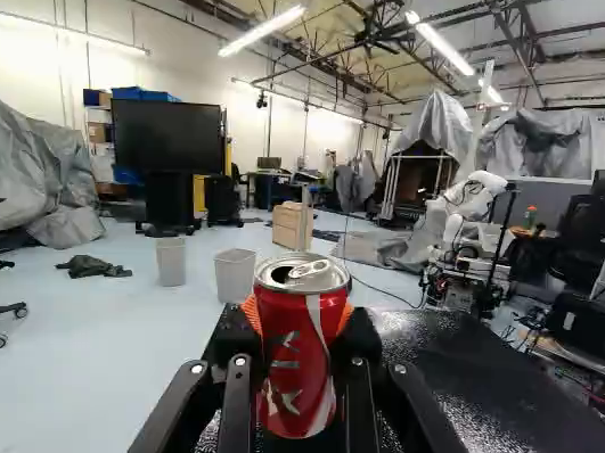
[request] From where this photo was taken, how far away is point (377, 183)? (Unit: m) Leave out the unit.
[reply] 7.39
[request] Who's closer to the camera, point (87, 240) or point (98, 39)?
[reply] point (87, 240)
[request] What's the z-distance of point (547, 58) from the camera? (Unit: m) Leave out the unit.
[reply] 5.94
